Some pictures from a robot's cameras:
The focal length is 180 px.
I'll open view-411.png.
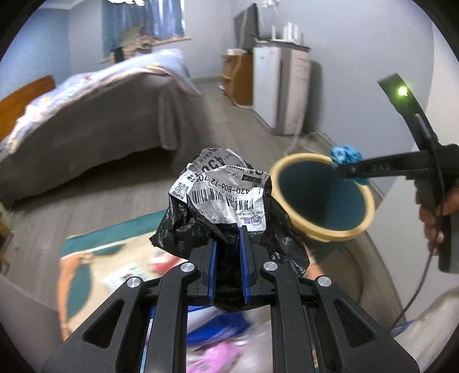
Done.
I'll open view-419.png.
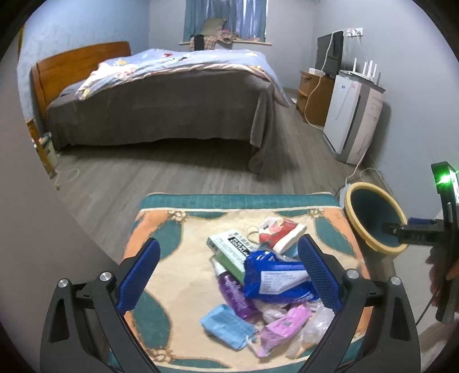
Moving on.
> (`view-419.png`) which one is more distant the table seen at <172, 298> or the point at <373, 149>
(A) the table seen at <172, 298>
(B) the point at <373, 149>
B
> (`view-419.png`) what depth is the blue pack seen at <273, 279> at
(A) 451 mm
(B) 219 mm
B
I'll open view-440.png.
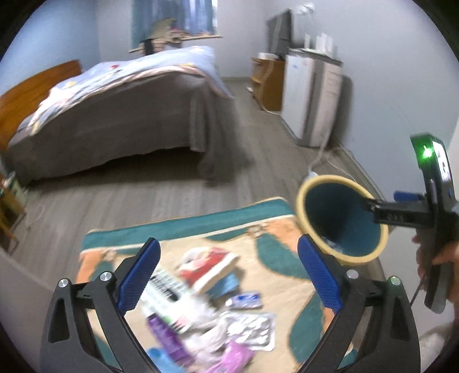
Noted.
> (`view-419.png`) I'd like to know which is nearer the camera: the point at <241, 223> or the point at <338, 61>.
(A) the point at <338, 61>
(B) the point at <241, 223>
B
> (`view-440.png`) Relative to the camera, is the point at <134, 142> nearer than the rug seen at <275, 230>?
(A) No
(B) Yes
A
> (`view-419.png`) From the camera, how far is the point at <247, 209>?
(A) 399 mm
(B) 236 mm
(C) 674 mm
A
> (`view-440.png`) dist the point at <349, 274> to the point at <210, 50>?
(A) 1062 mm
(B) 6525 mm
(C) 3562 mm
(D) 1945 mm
D
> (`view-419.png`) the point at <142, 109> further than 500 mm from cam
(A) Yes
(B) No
A
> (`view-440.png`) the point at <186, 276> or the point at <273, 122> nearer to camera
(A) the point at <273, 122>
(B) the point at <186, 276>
B
